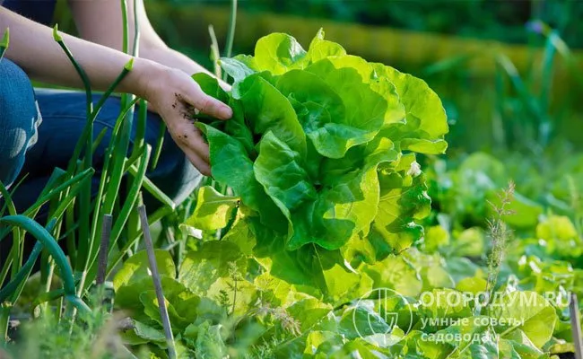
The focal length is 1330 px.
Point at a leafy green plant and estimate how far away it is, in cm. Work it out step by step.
Pixel: (320, 156)
Edges: (284, 34), (354, 275)
Apparent size = sqrt((354 - 284)^2 + (275 - 34)^2) = 251 px
Real size ≈ 30.6 cm
Depth = focal length * real size / apparent size = 1330 * 30.6 / 251 = 162.1 cm
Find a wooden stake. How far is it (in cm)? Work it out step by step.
Pixel: (104, 249)
Edges: (100, 284), (108, 214)
Apparent size = sqrt((108 - 100)^2 + (284 - 214)^2) = 70 px
Real size ≈ 8.1 cm
Depth = focal length * real size / apparent size = 1330 * 8.1 / 70 = 153.9 cm
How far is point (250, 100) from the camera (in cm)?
163.1
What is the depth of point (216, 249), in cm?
175.7
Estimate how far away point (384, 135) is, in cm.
165.4
